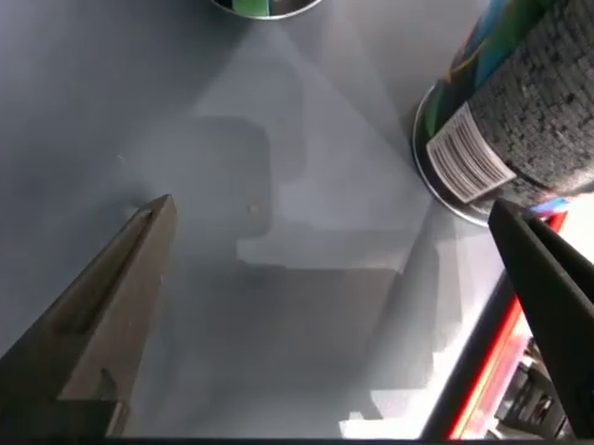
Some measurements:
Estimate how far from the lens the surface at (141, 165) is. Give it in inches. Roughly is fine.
6in
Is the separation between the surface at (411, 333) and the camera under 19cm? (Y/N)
Y
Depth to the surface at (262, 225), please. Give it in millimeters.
150mm
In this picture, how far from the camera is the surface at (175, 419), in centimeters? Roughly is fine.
14cm
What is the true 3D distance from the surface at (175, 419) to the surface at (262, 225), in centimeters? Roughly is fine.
7cm
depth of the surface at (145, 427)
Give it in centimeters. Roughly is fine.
14cm
